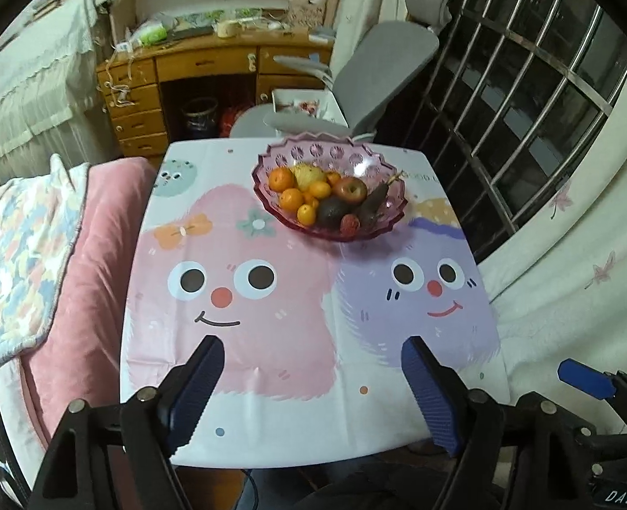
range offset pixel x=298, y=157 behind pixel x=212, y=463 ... 0.257 m.
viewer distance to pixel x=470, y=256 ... 0.513 m.
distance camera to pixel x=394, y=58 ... 0.612 m.
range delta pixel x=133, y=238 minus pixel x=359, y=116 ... -0.100 m.
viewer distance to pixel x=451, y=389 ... 0.074 m.
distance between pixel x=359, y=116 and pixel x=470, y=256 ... 0.516 m.
